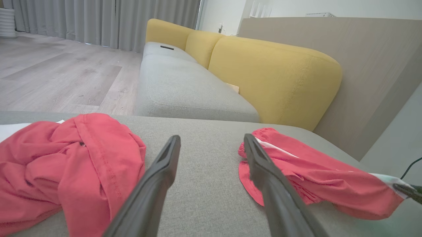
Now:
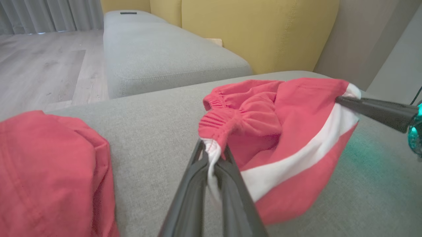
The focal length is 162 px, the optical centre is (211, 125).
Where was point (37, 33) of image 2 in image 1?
[85, 42]
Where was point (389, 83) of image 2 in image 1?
[382, 156]
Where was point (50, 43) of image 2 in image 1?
[93, 54]
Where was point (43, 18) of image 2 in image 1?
[94, 33]
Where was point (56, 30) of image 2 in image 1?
[101, 44]
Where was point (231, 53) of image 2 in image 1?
[245, 101]
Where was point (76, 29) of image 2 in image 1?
[118, 48]
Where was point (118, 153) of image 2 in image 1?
[149, 156]
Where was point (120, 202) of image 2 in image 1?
hidden
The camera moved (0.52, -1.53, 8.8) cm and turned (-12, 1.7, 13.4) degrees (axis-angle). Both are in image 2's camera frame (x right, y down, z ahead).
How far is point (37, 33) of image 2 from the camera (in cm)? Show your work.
Match in image 1: (85, 42)
Lens distortion: too large to triangulate
Depth ≈ 234.3 cm
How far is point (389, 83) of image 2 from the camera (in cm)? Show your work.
Match in image 1: (382, 156)
Lens distortion: too large to triangulate
Depth ≈ 75.0 cm
